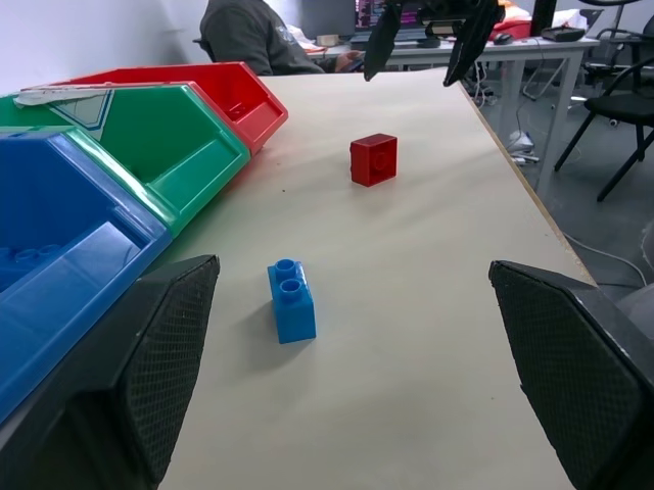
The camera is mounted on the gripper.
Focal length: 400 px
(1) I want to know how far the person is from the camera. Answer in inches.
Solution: That's 40.8 inches.
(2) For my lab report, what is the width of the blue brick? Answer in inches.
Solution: 0.6 inches
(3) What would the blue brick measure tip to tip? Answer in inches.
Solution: About 1.5 inches, I think.
